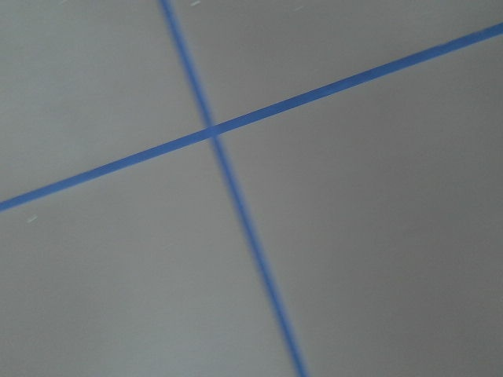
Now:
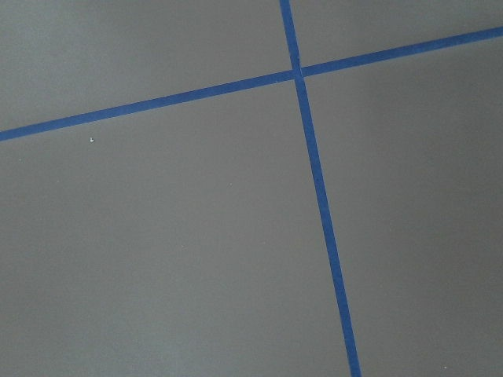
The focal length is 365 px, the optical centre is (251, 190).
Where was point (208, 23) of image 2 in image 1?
[123, 94]
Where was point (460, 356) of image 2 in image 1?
out of view
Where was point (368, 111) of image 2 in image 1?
[286, 159]
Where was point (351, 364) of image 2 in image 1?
out of view
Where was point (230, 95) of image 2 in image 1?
[153, 160]
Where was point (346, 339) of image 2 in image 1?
out of view
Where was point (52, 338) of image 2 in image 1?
out of view
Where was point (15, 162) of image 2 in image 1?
out of view
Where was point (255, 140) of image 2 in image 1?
[181, 200]
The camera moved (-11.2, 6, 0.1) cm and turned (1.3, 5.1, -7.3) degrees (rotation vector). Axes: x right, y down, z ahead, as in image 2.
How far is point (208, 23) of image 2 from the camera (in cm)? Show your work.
In image 1: (123, 94)
Lens distortion: small
Corrected for the turn = (123, 94) rotated by (-1.3, -5.1, 7.3) degrees = (100, 82)
Parallax in x = 100 − 208 = -108 px
Pixels from centre = 100 − 251 = -151 px
Depth = (focal length × move right − pixels from centre × move ahead) / parallax = (365 × (-11.2) − (-151) × 0.1) / (-108) = (-4088 − (-15.1)) / (-108) = -4072.9 / (-108) = 37.7 cm
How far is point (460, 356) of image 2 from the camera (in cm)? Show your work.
In image 1: out of view, so can't triangulate
Estimated depth ≈ 36.1 cm
